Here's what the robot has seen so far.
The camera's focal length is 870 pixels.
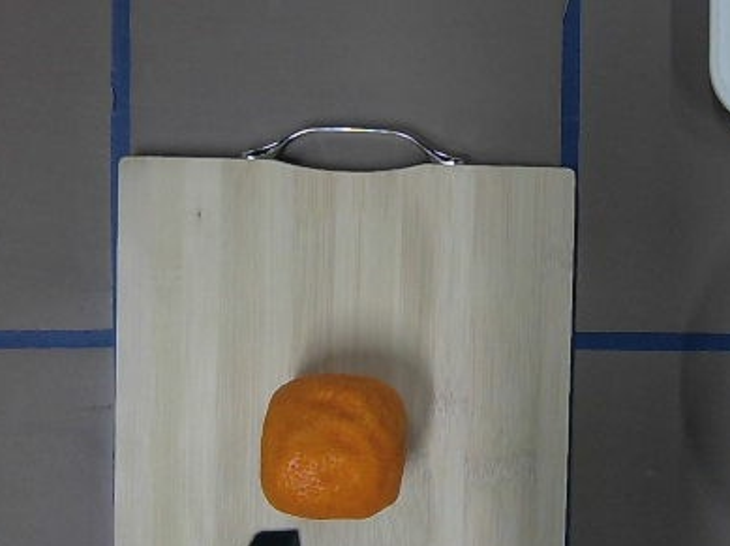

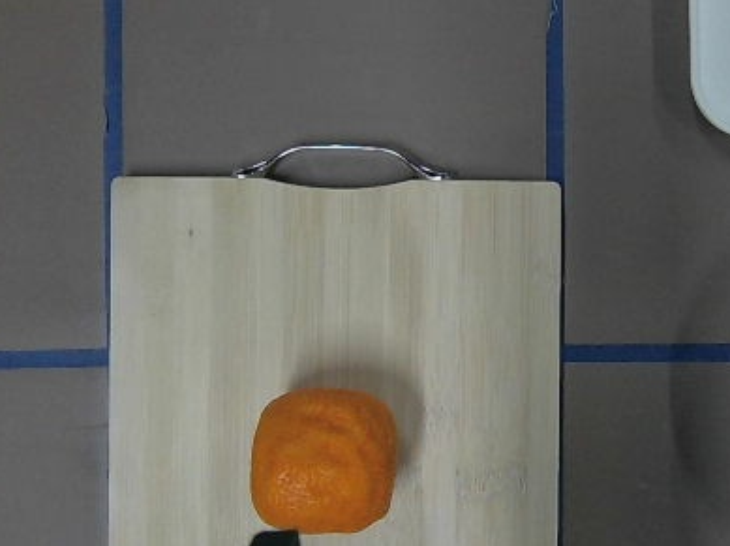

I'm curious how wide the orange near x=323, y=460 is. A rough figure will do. 70 mm.
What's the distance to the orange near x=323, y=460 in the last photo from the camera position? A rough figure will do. 403 mm.
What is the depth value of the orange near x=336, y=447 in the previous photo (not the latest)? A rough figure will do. 401 mm.
